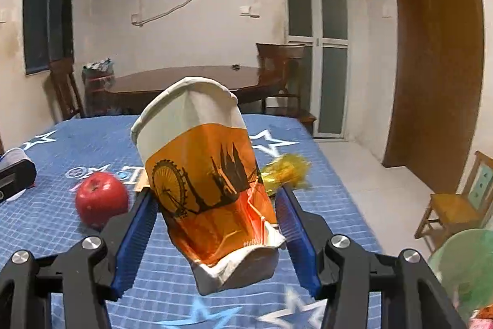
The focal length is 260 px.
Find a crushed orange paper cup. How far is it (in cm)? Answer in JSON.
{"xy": [190, 136], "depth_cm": 10.7}
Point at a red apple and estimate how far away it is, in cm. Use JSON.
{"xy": [102, 197], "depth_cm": 28.9}
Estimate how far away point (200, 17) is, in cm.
208.5
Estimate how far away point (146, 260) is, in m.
0.26
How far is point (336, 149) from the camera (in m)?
2.17
